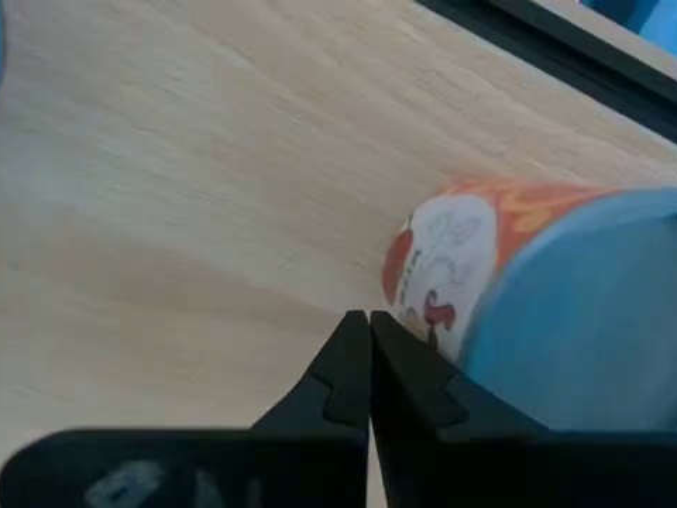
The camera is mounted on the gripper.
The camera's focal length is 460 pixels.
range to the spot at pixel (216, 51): 11.5 centimeters
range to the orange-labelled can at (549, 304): 9.5 centimeters
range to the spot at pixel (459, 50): 12.4 centimeters
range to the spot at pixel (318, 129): 12.3 centimeters
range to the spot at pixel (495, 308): 8.3 centimeters
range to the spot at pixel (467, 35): 12.4 centimeters
